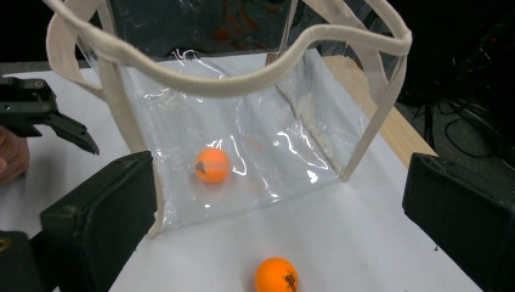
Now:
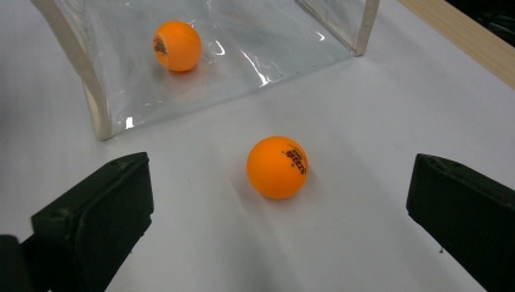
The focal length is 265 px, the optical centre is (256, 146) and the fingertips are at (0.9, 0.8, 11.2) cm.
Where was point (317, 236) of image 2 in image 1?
out of view
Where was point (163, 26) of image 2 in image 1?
[204, 151]
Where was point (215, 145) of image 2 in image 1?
[232, 250]
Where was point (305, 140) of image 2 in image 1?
[296, 255]
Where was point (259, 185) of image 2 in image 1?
out of view
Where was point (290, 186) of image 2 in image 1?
out of view
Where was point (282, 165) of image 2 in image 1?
[281, 287]
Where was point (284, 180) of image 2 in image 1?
out of view
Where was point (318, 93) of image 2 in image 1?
[310, 212]
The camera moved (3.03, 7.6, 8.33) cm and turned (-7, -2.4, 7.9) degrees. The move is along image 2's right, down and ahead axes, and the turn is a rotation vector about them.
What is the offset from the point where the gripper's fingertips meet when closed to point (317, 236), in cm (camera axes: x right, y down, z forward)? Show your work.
In image 1: out of view, so can't triangulate
Estimated depth ≈ 16.6 cm
Right of the camera = (x − centre x) × depth / focal length = (317 − 256) × 16.6 / 265 = 3.8 cm
Down from the camera = (y − centre y) × depth / focal length = (236 − 146) × 16.6 / 265 = 5.6 cm
Offset = (right, down, depth) − fingertips = (3.8, 5.6, 16.6) − (0.9, 0.8, 11.2) = (2.9, 4.8, 5.4) cm
Between the fingers? no
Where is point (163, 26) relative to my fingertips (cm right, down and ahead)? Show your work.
In image 1: (204, 151)
Lens distortion: small
Without the rotation = (204, 151) rotated by (7, 2.4, -7.9) degrees = (214, 125)
Parallax in y = 125 − 26 = 99 px
Pixels from centre = 125 − 146 = -21 px
Depth = (focal length × move down − pixels from centre × move ahead) / parallax = (265 × 7.6 − (-21) × 8.33) / 99 = (2014 − (-174.93)) / 99 = 2188.93 / 99 = 22.1 cm
Right of the camera ≈ -7.8 cm
Down from the camera ≈ -10.1 cm
Offset = (right, down, depth) − fingertips = (-7.8, -10.1, 22.1) − (0.9, 0.8, 11.2) = (-8.7, -10.9, 10.9) cm
Between the fingers? no
